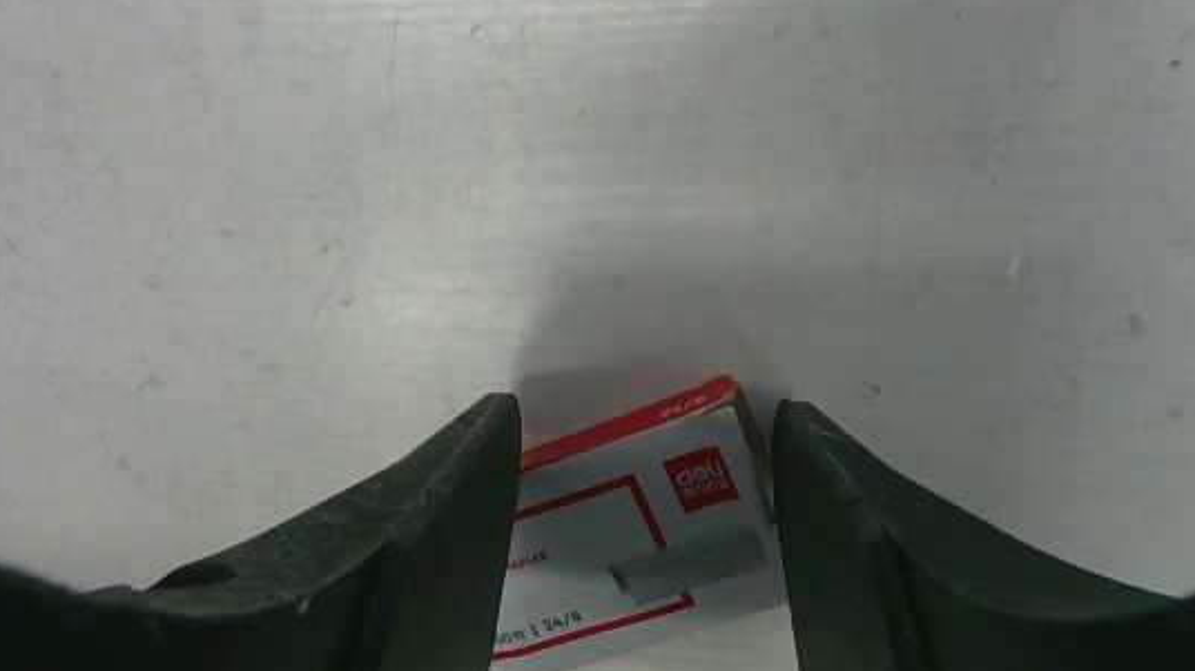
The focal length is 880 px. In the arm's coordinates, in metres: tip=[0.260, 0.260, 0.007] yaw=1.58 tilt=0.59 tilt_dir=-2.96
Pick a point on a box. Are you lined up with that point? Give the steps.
Box: at (645, 531)
Where the gripper would land: (644, 417)
Error right in the picture ≈ 0.002 m
Error up in the picture ≈ -0.018 m
Picture right, in the arm's axes = (cos(yaw), sin(yaw)) = (cos(1.58), sin(1.58)) = (-0.009, 1.000)
Picture up, in the arm's axes = (-sin(yaw), cos(yaw)) = (-1.000, -0.009)
Move = error right * picture right + error up * picture up = 0.002 * (-0.009, 1.000) + (-0.018) * (-1.000, -0.009) = (0.018, 0.002) m
Goal = tip + move = (0.260, 0.260) + (0.018, 0.002) = (0.278, 0.262) m
Length of the move = sqrt(0.018^2 + 0.002^2) = 0.018 m
Lined up (within 0.02 m)? 0.018 < 0.02, so yes
